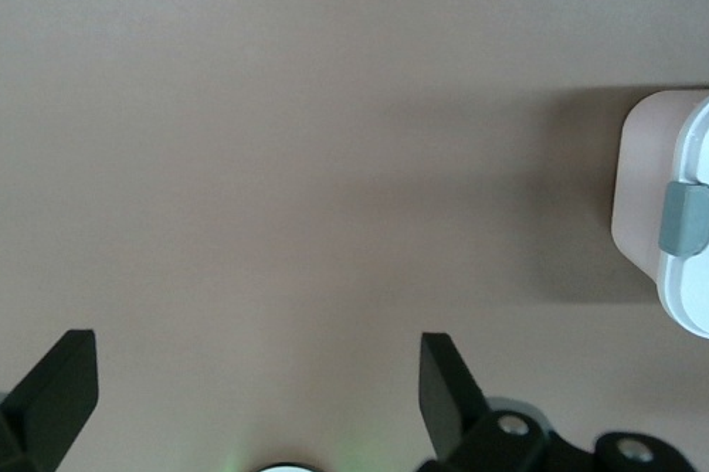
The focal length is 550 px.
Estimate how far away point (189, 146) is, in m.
0.613
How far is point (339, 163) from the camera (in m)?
0.614
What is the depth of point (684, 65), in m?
0.585
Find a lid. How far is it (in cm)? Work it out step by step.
Location: (699, 282)
Edges: (699, 105), (699, 333)
Span in pixels = 333 - 105 = 228 px
Actual span ≈ 20.5 cm
Distance = focal length × actual span / span in pixels = 550 × 20.5 / 228 = 49.5 cm
